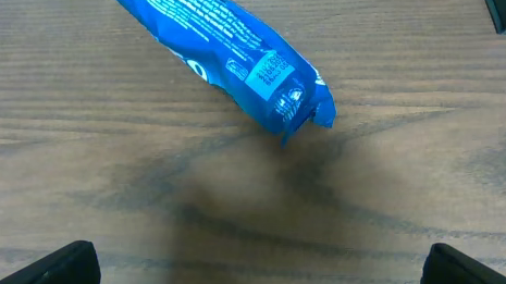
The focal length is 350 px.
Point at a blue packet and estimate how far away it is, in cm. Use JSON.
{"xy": [224, 42], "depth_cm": 19.1}
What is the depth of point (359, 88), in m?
0.223
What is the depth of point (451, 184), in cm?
19.9
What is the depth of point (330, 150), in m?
0.208
